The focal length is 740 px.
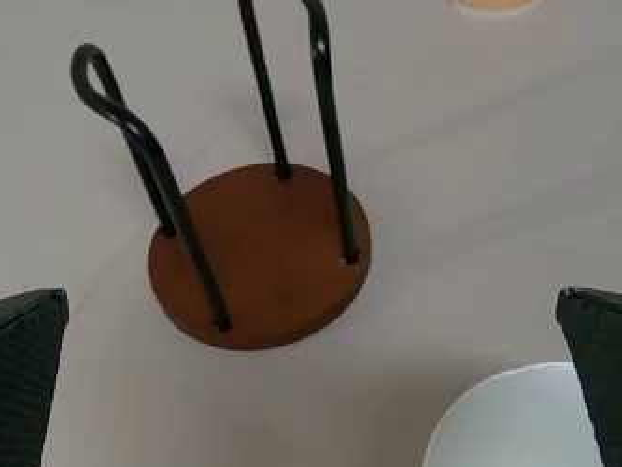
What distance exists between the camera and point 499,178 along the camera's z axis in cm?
36.1

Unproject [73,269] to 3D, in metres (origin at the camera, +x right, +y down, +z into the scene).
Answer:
(-0.120, 0.018, 0.363)

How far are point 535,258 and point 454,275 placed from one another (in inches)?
1.37

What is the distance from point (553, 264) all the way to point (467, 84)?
12.4cm

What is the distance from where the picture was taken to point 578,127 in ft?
1.23

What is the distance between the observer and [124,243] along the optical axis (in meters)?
0.37

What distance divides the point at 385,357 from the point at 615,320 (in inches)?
8.62

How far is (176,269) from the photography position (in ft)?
1.13

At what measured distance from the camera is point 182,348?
0.33 meters

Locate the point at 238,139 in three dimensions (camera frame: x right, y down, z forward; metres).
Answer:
(-0.040, -0.052, 0.404)

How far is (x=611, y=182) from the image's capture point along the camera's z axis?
1.148ft

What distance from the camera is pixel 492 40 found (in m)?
0.43

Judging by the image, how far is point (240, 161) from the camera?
1.287 feet

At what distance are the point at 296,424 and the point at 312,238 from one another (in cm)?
9.0

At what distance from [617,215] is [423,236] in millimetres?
84

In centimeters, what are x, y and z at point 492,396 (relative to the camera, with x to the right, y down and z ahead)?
(4.9, 4.5, 20.5)

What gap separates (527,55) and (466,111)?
0.05 m

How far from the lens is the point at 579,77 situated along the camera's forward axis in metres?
0.40
